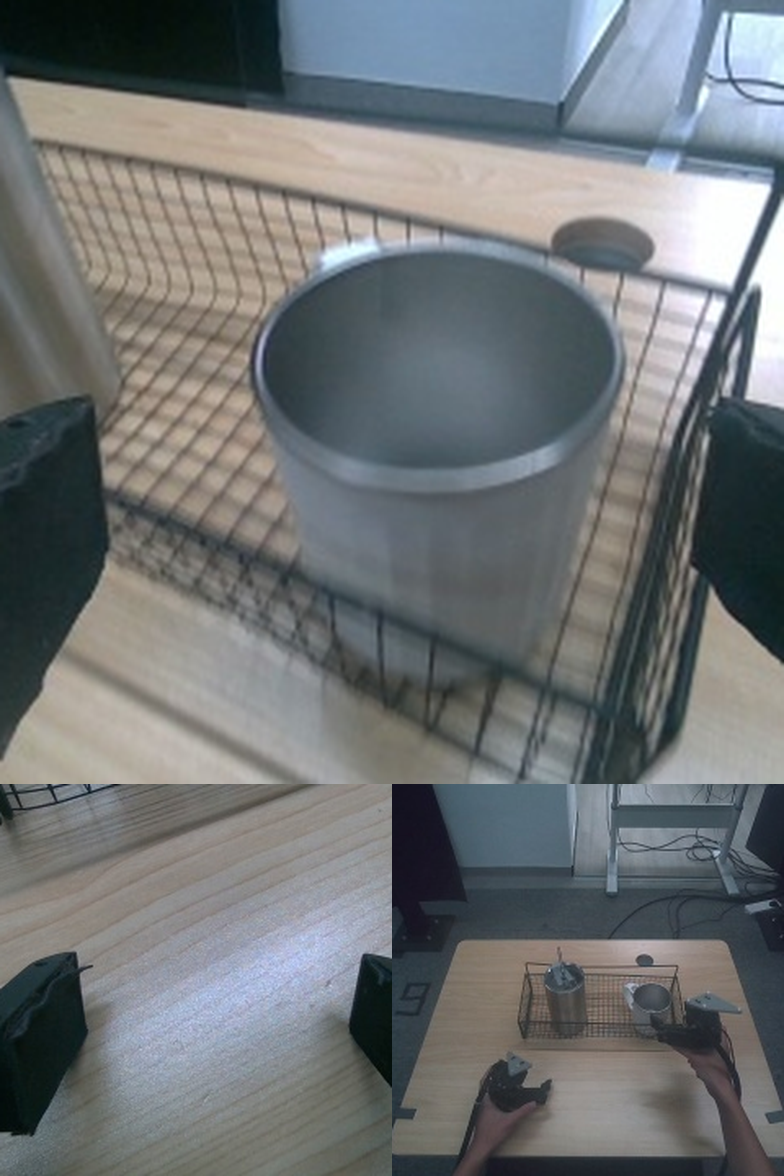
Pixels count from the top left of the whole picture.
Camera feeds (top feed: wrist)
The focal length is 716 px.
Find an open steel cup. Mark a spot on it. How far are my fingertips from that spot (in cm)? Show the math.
Where the fingertips would meet: at (393, 430), depth ≈ 11.2 cm
Open steel cup: at (441, 447), depth ≈ 24.4 cm
Ahead = object depth - fingertip depth = 24.4 - 11.2 = 13.2 cm
Right of the fingertips ≈ 2.7 cm
Down from the fingertips ≈ 1.3 cm
Total distance = sqrt(ahead^2 + right^2 + down^2) = sqrt(13.2^2 + 2.7^2 + 1.3^2) = 13.5 cm
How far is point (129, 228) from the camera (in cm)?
41.6
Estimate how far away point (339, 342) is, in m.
0.210
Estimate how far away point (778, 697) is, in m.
0.204
